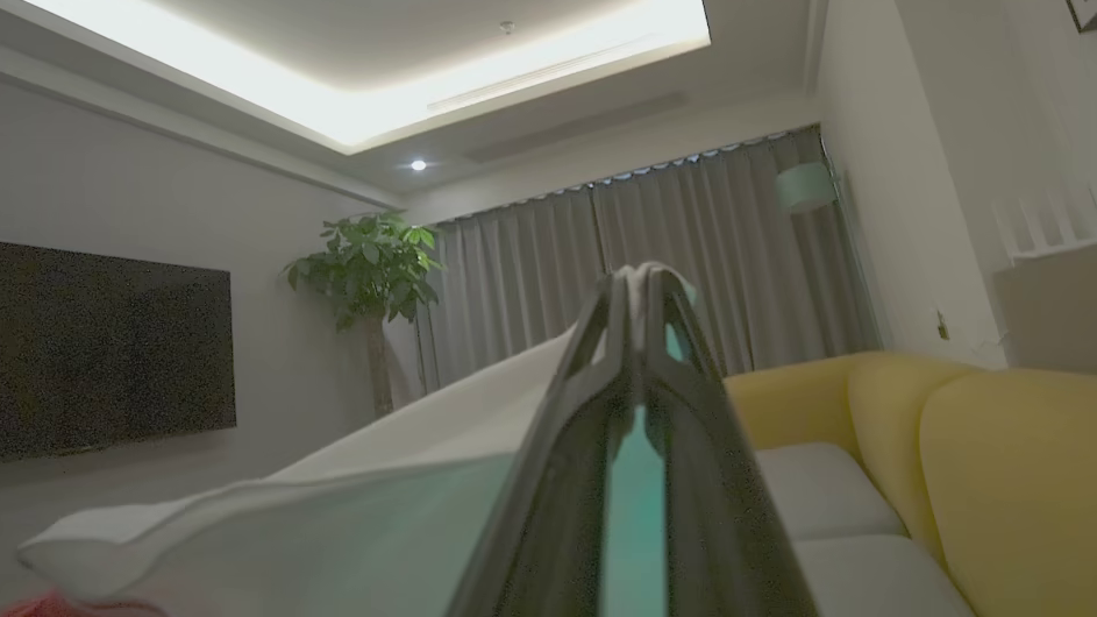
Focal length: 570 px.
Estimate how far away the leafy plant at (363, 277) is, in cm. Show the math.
Physical size ≈ 59.2 cm
Endpoints: (355, 216), (369, 318)
Apparent size = √((369 − 355)² + (318 − 216)²) = 103 px
Distance = focal length × physical size ÷ apparent size = 570 × 59.2 ÷ 103 = 327.6 cm
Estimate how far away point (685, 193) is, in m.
3.698
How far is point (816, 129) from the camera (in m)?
3.553
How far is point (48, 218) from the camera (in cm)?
209.5
